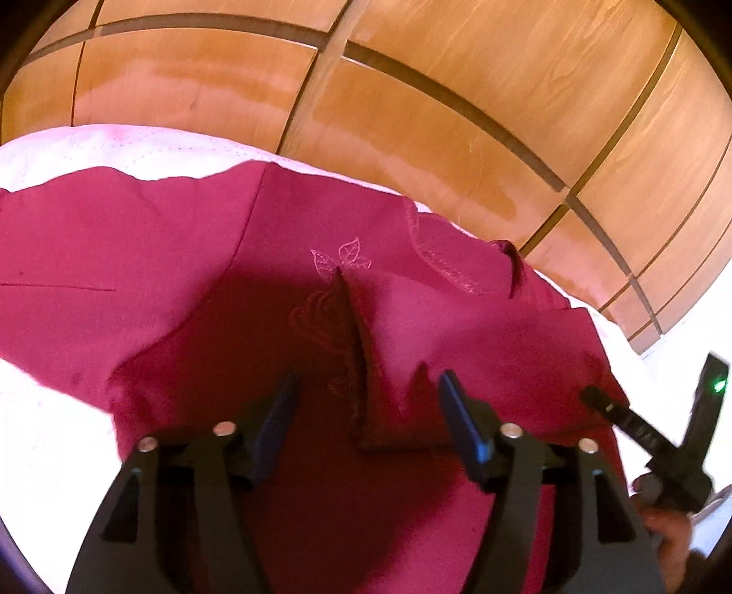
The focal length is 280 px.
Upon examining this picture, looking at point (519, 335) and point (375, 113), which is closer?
point (519, 335)

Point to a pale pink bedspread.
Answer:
[115,146]

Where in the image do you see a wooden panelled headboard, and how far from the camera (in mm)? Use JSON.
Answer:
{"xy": [412, 92], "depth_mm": 241}

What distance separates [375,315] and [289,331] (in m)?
0.041

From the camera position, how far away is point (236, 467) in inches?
2.43

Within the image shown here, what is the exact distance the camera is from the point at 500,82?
219 mm

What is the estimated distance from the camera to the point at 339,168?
316 millimetres

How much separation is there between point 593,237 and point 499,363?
17.18 inches

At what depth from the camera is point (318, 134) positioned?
0.279 m

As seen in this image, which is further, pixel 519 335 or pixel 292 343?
pixel 519 335

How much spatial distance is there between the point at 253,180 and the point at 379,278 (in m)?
0.102

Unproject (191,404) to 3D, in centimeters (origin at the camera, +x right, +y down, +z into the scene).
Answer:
(-6.2, 3.5, 8.2)

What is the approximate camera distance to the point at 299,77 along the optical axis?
0.222m

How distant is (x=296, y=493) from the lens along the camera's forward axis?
0.081 m

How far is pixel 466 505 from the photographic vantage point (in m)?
0.100

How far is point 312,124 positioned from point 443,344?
277 mm

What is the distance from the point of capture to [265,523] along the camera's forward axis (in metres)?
0.069

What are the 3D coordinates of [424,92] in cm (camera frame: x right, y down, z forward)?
(6.6, -23.7, 24.0)

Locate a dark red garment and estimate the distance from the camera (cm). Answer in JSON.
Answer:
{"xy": [151, 256], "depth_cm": 10.5}

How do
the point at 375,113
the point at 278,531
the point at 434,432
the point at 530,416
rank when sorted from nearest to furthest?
the point at 278,531 < the point at 434,432 < the point at 530,416 < the point at 375,113
